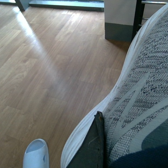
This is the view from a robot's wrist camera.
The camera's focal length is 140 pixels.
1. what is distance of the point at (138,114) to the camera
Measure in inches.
2.7 in
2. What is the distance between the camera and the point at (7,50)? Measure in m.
0.993 m
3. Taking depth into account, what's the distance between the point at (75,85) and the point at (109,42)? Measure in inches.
14.5 in
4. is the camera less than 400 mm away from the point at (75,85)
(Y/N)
N
